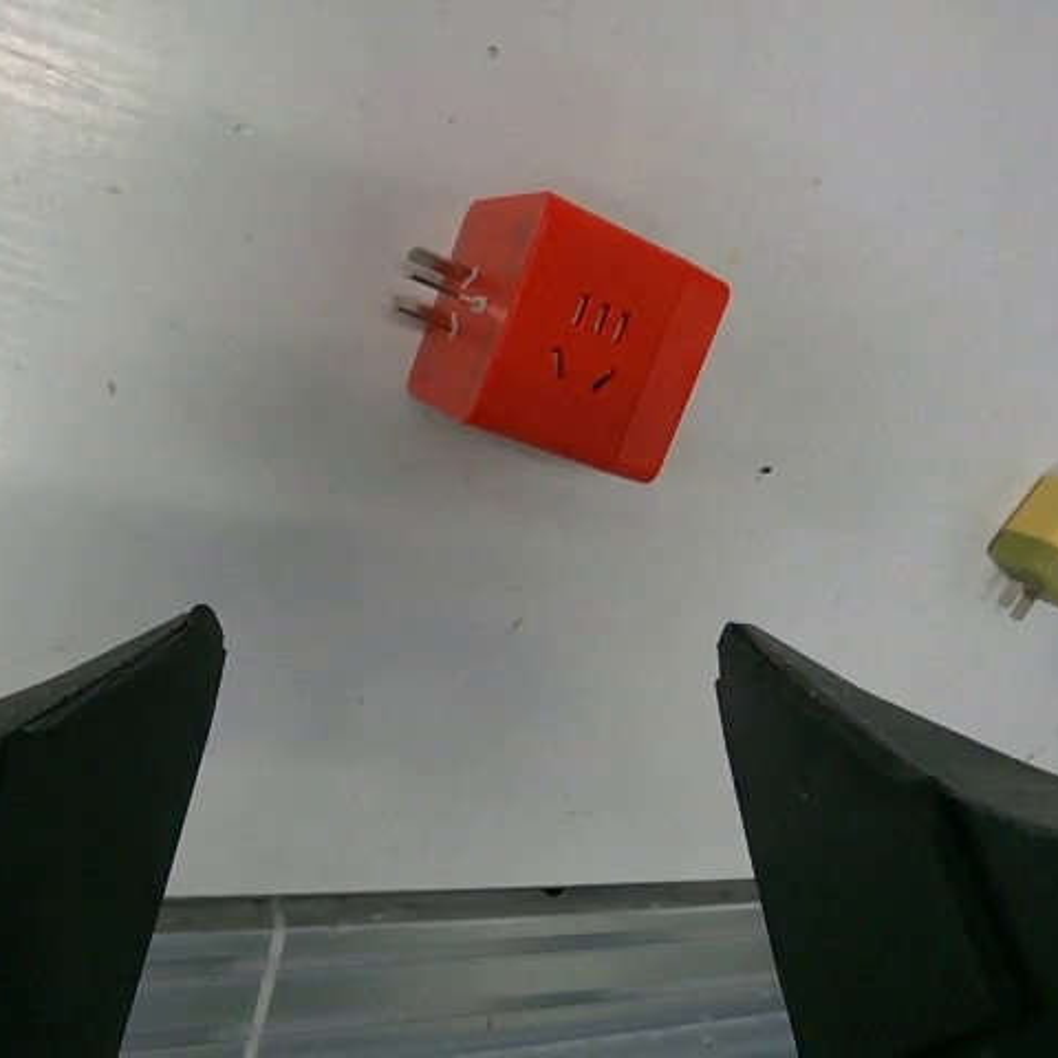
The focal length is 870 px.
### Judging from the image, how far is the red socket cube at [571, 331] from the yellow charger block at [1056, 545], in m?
0.268 meters

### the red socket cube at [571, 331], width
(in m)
0.057 meters

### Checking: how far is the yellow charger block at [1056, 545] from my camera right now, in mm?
361 millimeters

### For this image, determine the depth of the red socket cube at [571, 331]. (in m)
0.214 meters

